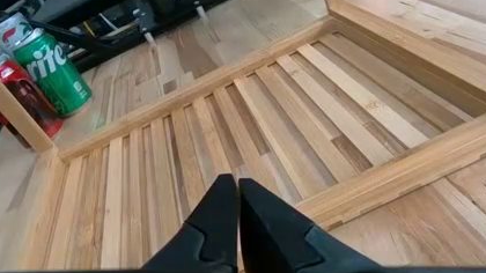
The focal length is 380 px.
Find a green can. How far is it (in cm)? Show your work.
Pixel: (38, 52)
Edge pixels: (25, 37), (80, 107)
Span in the image = sqrt((80 - 25)^2 + (107 - 37)^2) = 89 px
True span ≈ 12.3 cm
Distance = focal length * true span / span in the image = 380 * 12.3 / 89 = 52.5 cm
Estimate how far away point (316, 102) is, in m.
0.35
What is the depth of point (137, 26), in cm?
75.6
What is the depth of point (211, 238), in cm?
6.8
